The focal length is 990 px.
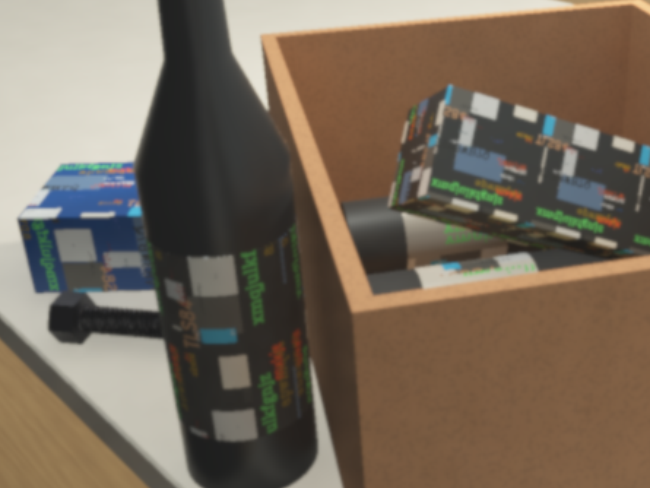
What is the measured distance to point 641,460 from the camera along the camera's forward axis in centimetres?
44.8

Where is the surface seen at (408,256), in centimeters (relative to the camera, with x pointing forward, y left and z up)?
(71.1, -6.0, -0.9)

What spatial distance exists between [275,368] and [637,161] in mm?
267

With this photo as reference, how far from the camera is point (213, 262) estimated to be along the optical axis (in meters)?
0.479

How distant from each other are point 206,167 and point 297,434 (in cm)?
16.7

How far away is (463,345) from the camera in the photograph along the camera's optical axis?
0.402 meters

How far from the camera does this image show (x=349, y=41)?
741 mm

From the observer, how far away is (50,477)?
5.698 ft

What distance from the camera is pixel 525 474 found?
1.443ft

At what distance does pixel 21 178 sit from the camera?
965mm

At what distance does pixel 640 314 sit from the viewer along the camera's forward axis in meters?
0.409

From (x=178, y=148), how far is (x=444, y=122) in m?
0.182

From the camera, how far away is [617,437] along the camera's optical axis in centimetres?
43.9

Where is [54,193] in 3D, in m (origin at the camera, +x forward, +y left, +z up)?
(0.771, 0.202, 0.038)

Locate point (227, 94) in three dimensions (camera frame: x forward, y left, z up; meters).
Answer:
(0.462, 0.045, 0.069)
